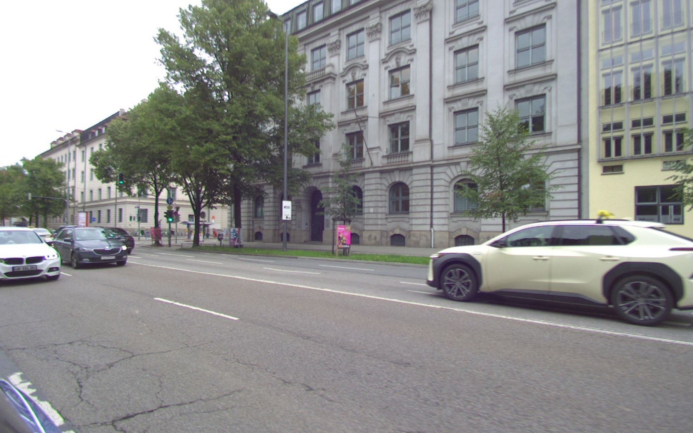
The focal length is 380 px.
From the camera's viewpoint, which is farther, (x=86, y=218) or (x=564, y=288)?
(x=86, y=218)

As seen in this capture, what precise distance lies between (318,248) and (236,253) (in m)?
8.44

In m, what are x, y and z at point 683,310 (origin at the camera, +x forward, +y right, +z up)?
(5.46, 4.67, -1.27)

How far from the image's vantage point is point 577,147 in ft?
71.5

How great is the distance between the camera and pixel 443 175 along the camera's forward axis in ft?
88.7

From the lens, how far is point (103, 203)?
69.7 metres

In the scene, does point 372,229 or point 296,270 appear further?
point 372,229

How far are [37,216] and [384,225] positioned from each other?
2404 inches

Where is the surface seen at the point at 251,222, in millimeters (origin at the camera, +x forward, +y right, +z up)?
(40791, -10171, -644)

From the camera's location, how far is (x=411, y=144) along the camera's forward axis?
2871cm

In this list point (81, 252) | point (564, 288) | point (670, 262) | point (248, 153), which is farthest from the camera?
point (248, 153)

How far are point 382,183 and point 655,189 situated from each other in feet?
54.0

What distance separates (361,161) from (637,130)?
1825 cm

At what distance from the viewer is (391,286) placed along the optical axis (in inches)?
421

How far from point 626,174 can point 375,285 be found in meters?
17.3

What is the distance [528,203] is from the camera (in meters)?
15.1

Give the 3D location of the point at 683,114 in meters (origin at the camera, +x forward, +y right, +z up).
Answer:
(19.21, 16.34, 4.80)

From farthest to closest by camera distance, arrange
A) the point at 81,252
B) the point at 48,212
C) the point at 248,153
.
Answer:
the point at 48,212 > the point at 248,153 > the point at 81,252

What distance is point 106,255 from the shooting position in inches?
567

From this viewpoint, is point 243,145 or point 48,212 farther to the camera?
point 48,212

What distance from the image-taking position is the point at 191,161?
27.3m

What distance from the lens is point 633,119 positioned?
20.4 meters

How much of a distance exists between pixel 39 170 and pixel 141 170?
50.4 metres
